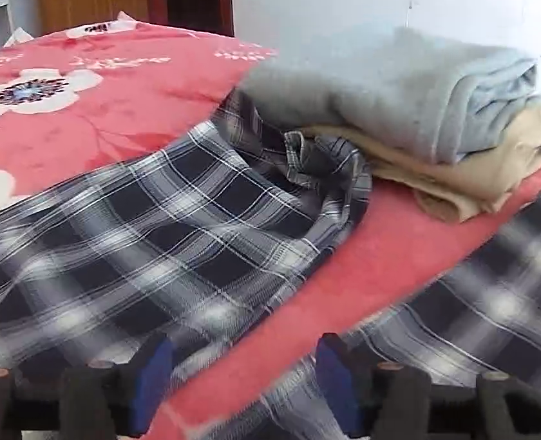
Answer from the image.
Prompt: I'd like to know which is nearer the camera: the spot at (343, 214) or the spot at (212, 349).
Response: the spot at (212, 349)

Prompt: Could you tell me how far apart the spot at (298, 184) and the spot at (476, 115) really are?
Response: 0.143 m

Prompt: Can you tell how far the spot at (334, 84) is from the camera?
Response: 0.368 m

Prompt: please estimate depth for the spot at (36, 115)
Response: 0.551 m

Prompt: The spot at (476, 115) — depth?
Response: 0.314 m

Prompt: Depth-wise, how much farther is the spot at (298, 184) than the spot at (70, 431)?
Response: 0.293 m

